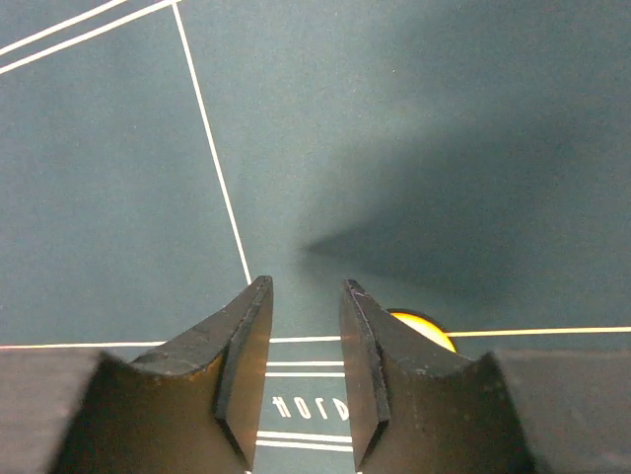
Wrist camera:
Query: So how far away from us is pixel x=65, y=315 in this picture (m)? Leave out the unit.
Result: 0.222
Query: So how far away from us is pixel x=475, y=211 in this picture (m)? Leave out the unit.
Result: 0.139
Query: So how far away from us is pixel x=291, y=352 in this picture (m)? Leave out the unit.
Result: 0.182
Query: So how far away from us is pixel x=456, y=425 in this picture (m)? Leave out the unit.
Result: 0.041
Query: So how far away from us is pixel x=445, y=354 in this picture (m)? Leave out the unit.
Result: 0.077
